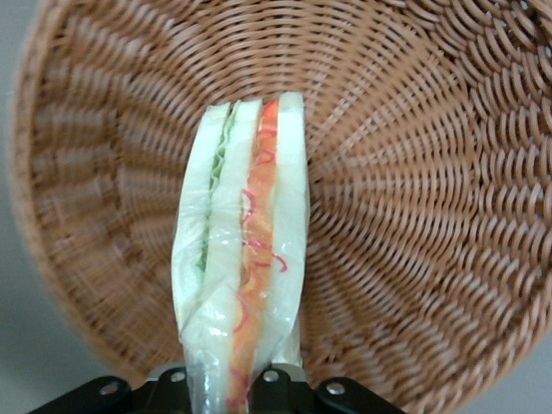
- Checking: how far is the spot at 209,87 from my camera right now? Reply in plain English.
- From the viewpoint of this photo, the spot at 209,87 is 0.222 metres away.
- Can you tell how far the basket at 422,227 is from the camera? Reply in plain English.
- The distance from the camera to the basket at 422,227 is 0.224 metres.
